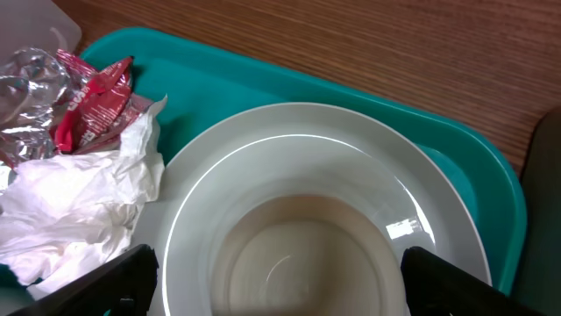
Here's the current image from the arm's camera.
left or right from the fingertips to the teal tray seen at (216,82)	left
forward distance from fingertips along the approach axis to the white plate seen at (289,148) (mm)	94
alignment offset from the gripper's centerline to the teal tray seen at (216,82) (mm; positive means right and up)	-44, 35
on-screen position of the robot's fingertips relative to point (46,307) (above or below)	above
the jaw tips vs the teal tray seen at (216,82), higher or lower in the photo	lower
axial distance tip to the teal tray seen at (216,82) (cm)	13.5
